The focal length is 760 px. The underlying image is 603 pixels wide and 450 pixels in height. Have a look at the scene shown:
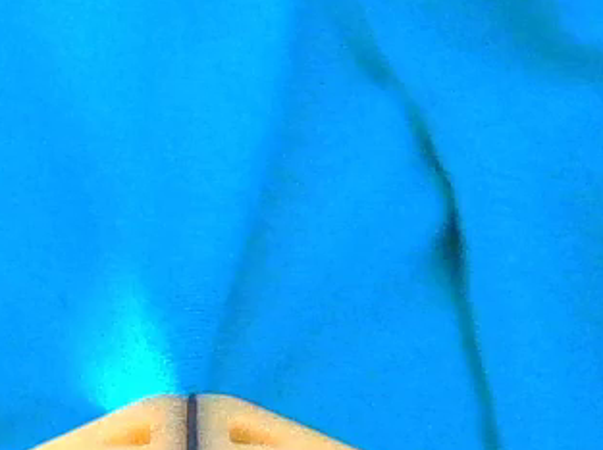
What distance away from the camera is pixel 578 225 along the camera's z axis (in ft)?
0.501

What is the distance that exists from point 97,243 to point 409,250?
6.1 centimetres

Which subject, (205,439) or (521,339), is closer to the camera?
(205,439)

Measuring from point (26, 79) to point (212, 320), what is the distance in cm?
6.6

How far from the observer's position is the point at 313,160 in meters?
0.153

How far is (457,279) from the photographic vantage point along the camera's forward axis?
15.4cm

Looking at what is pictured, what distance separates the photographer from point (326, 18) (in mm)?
161

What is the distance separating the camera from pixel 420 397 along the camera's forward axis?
14.7 cm

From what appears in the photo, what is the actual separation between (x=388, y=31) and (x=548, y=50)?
0.105 feet

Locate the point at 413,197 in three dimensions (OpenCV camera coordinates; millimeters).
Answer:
(21, -6, 154)

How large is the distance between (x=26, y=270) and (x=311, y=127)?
65 mm

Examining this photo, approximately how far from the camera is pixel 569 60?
6.29 inches

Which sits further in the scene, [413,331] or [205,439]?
[413,331]

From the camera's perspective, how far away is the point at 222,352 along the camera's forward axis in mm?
142

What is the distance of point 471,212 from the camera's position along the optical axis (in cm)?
15.3

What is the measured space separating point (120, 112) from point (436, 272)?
0.231ft

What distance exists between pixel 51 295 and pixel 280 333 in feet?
0.150

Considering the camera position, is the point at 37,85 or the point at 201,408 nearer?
the point at 201,408

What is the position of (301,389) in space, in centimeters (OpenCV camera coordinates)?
(0.0, 3.0, 14.4)

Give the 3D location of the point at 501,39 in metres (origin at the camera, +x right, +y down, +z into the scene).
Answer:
(0.041, -0.038, 0.160)

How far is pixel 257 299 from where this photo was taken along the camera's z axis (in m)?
0.145
